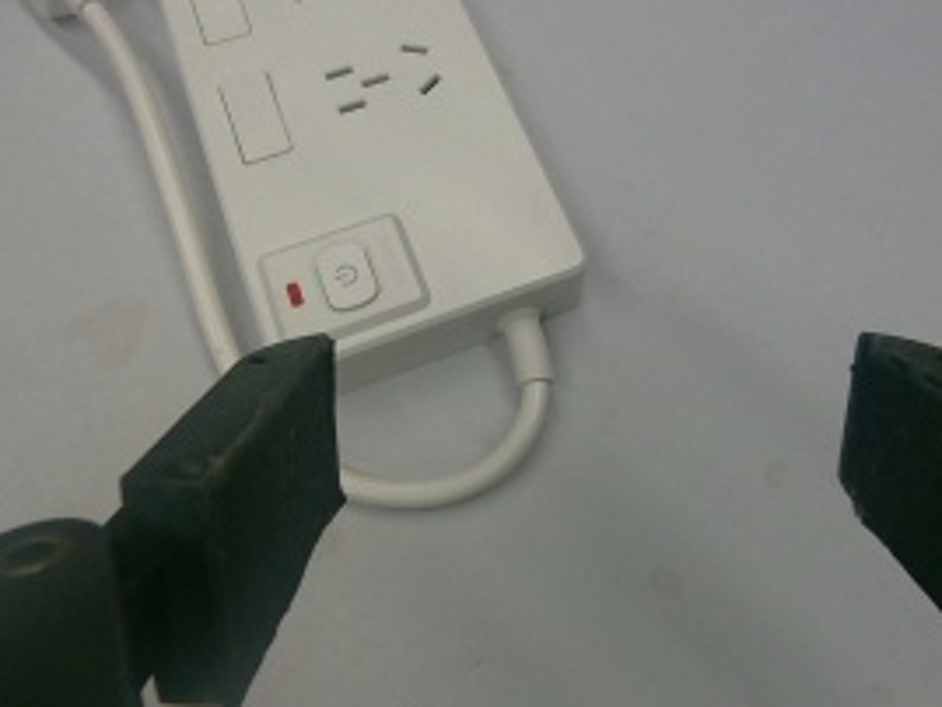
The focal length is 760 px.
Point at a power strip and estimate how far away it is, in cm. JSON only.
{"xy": [400, 236], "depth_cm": 19.7}
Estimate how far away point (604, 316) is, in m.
0.22
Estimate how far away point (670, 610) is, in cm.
19.1
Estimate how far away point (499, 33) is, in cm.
25.6
